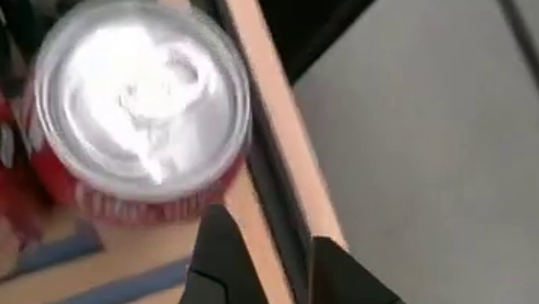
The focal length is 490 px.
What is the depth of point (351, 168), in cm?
116.6
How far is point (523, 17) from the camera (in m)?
1.45
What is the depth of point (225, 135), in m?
0.12
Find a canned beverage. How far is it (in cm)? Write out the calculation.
Position in the image: (135, 115)
Endpoints: (117, 222), (157, 2)
Size in the image = sqrt((157 - 117)^2 + (222 - 2)^2) = 224 px
Physical size: about 5.8 cm
Depth = focal length * physical size / size in the image = 490 * 5.8 / 224 = 12.7 cm
